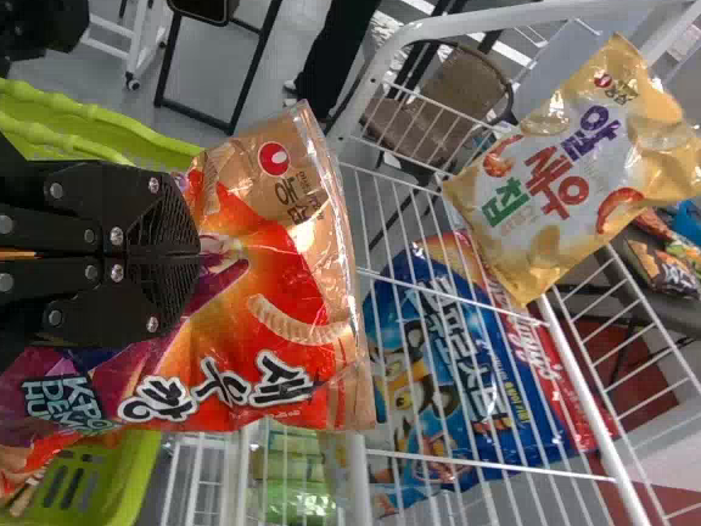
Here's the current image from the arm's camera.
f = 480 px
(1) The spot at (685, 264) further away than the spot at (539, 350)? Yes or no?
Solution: Yes
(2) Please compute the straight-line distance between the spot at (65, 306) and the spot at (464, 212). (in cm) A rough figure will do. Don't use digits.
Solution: Forty-eight centimetres
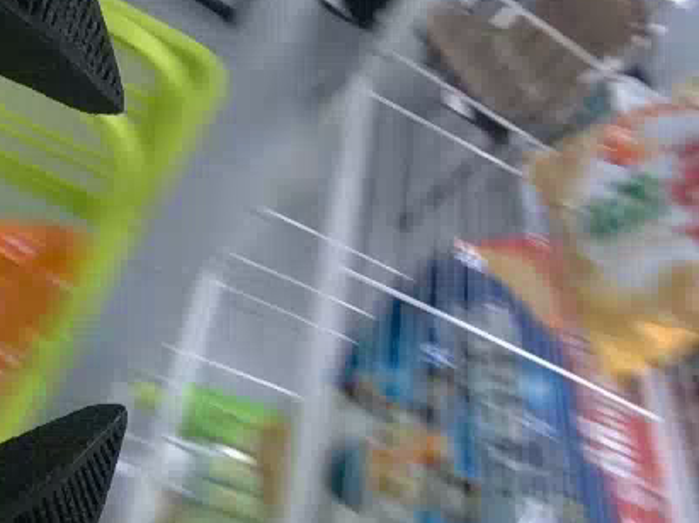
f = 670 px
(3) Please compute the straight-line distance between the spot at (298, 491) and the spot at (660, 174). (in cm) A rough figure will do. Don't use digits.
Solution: Thirty centimetres
